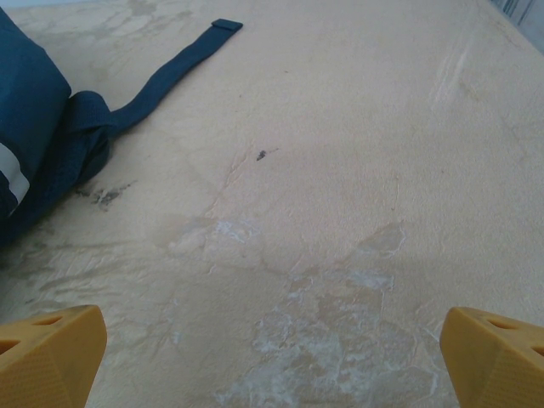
Q1. Let me know the depth of the spot at (x=188, y=342). [cm] Number only.
A1. 14.4

Q2. What distance separates the spot at (x=120, y=279) from the camera (cm)? Number only.
A2. 16.4

Q3. What's the depth of the spot at (x=173, y=19) in this frame (cm)? Number only.
A3. 32.1

Q4. How far back from the lens is the spot at (x=159, y=101) (cm)? Number only.
A4. 24.5

Q5. Find the depth of the spot at (x=218, y=291). [cm] Number only.
A5. 15.7

Q6. Give me the range from the camera to the spot at (x=140, y=315). [cm] Number only.
A6. 15.2

Q7. From the camera, how far is the spot at (x=313, y=192) (cm)? Number only.
A7. 18.8

Q8. Estimate how far the spot at (x=313, y=192) lies from the spot at (x=140, y=315) in the physical scene. [cm] Number only.
A8. 10.7

